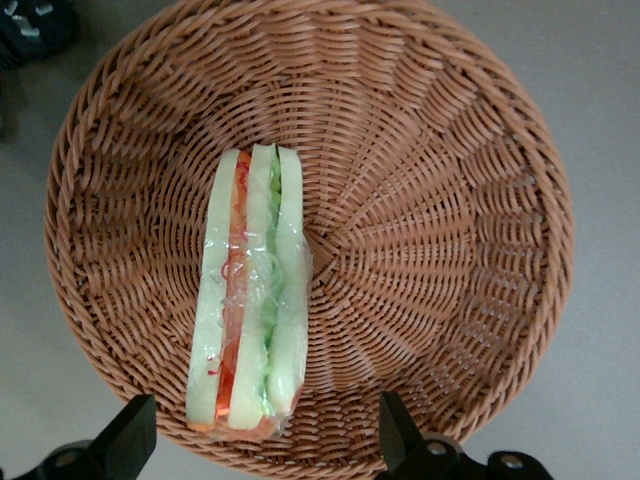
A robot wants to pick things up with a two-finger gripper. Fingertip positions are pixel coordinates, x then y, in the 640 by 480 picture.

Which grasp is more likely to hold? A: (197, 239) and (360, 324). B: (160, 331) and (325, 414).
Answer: B

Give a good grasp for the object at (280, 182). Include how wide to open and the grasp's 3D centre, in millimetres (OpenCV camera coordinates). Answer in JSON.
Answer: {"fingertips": [[177, 343], [327, 330]], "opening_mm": 71, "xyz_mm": [-33, 42, 177]}

